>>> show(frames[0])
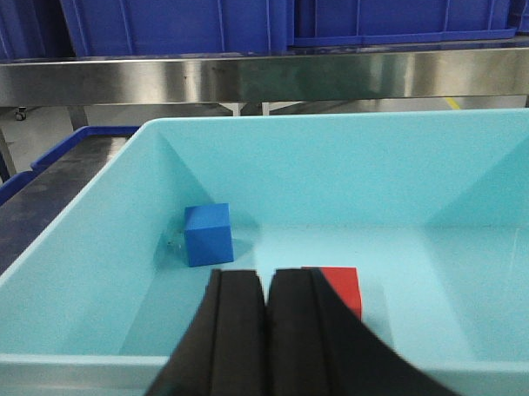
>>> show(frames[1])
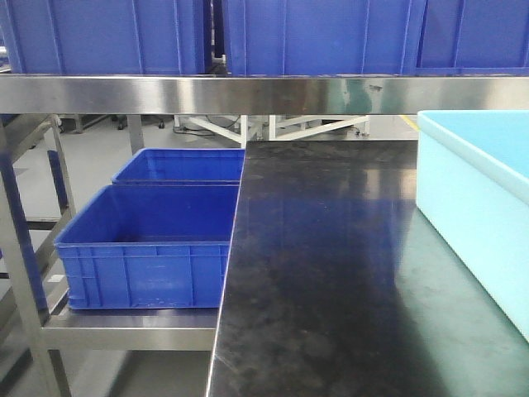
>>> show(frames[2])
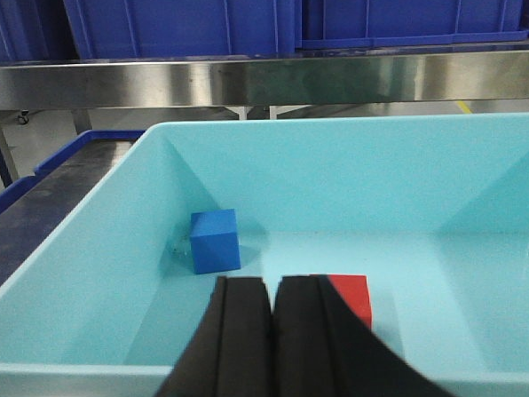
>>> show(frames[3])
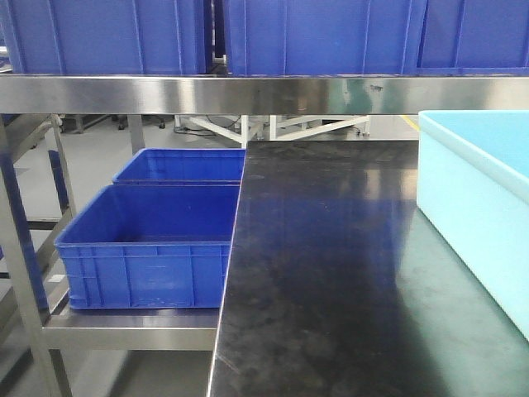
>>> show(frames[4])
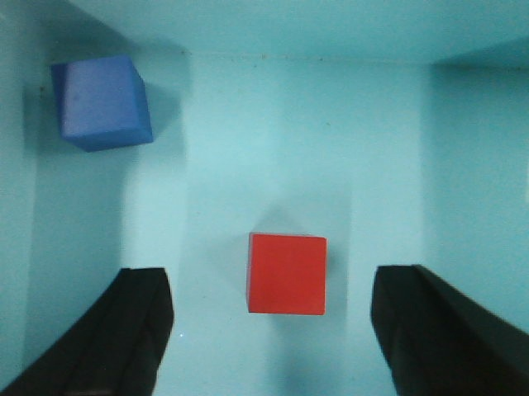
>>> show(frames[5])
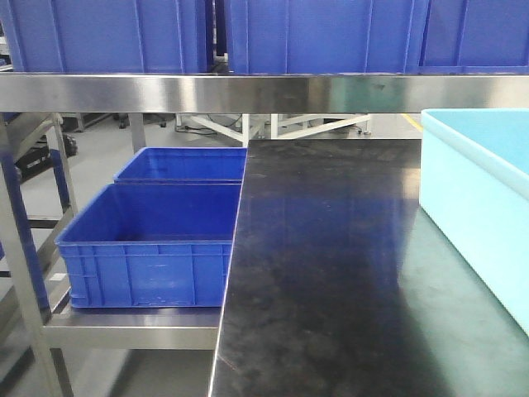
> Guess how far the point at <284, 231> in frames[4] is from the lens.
22.9 centimeters
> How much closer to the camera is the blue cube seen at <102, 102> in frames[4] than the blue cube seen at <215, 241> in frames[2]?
12.6 centimeters
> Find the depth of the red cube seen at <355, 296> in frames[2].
25.1 centimeters
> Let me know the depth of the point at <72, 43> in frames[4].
22.1 centimeters
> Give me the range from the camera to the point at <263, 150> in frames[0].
34.7 centimeters
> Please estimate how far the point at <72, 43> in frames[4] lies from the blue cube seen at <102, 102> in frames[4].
5.3 centimeters
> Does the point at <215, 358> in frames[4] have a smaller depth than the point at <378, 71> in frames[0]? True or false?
True
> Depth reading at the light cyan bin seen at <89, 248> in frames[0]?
23.9 centimeters
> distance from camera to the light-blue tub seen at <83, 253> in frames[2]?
23.1 centimeters
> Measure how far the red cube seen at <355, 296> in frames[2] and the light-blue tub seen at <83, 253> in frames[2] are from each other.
14.9 centimeters
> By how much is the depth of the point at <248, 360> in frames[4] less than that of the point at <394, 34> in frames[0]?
44.4 centimeters
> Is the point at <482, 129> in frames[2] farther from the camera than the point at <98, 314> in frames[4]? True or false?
True
